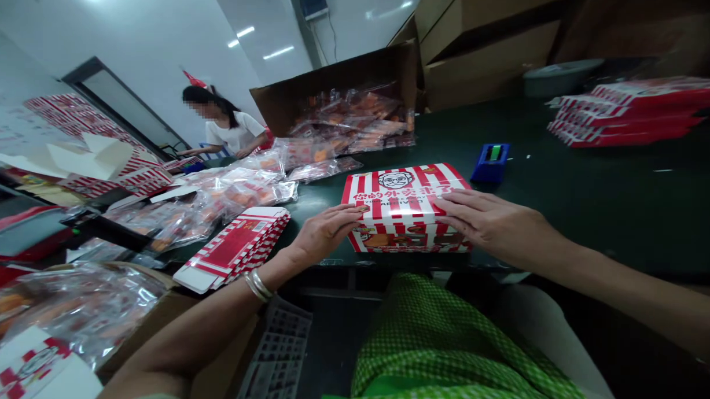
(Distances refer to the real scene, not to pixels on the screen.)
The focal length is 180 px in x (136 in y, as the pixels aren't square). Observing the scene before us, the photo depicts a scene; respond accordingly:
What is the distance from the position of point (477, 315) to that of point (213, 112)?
179.1cm

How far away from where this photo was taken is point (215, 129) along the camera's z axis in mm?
1257

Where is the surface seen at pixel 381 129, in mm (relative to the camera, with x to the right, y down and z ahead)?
(108, -398, 808)

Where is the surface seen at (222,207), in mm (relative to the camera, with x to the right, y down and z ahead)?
(-448, 35, 558)

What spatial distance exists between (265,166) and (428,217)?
73.4 centimetres

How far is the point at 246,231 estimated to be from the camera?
430mm

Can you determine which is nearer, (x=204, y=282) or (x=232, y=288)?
(x=232, y=288)

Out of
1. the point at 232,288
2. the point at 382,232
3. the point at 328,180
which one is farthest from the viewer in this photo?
the point at 328,180

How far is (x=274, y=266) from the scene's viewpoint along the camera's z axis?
0.24m

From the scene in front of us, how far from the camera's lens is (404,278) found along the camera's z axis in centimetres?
54.5

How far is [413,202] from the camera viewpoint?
11.85 inches

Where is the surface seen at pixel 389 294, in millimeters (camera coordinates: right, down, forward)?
(90, 336, 503)

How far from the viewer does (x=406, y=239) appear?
0.33 meters

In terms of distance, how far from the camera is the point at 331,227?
240 millimetres

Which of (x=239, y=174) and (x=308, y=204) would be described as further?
(x=239, y=174)

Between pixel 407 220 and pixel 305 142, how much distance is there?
0.74 meters

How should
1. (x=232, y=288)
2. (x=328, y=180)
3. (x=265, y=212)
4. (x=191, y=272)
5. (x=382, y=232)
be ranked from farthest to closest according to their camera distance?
(x=328, y=180), (x=265, y=212), (x=191, y=272), (x=382, y=232), (x=232, y=288)

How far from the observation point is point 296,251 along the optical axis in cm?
24.3

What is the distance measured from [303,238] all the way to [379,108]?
943 mm

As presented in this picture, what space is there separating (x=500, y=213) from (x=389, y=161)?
742mm

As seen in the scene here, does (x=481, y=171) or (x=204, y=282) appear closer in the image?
(x=204, y=282)

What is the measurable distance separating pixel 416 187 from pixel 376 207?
0.09 metres

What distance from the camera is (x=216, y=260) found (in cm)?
36.7
